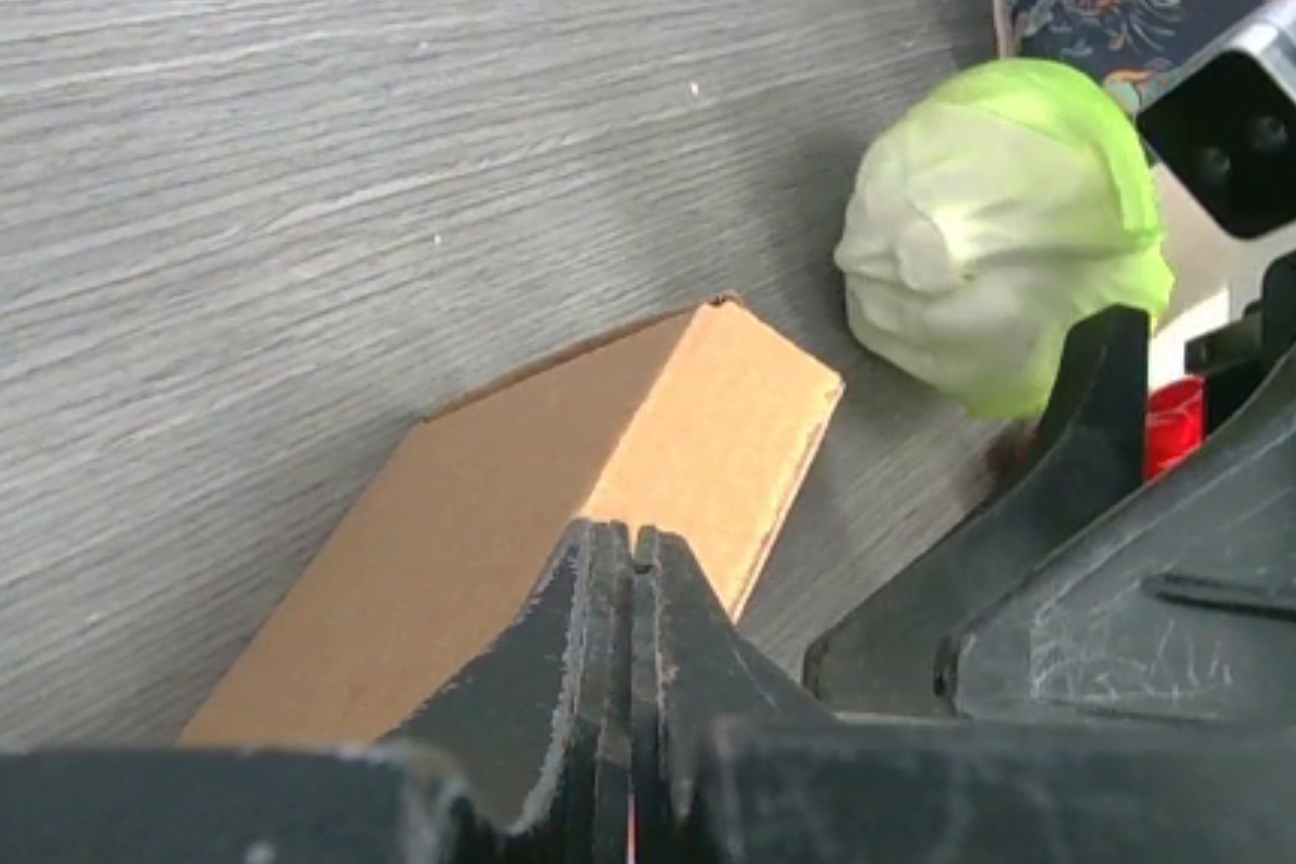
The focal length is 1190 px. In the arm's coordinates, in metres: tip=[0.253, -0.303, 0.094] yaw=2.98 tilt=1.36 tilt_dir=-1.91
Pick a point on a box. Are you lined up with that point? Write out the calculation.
Box: pixel (681, 424)
Spot straight below the gripper: (307, 675)
Gap right in the picture ≈ 0.014 m
Gap up in the picture ≈ 0.025 m
Picture right, in the arm's axes = (cos(yaw), sin(yaw)) = (cos(2.98), sin(2.98)) = (-0.987, 0.161)
Picture up, in the arm's axes = (-sin(yaw), cos(yaw)) = (-0.161, -0.987)
Move = gap right · picture right + gap up · picture up = 0.014 · (-0.987, 0.161) + 0.025 · (-0.161, -0.987) = (-0.018, -0.022) m
New position = tip + move = (0.253, -0.303) + (-0.018, -0.022) = (0.235, -0.325) m
Length of the move = √((-0.018)² + (-0.022)²) = 0.028 m
Lined up (within 0.02 m)? 0.028 ≥ 0.02, so no
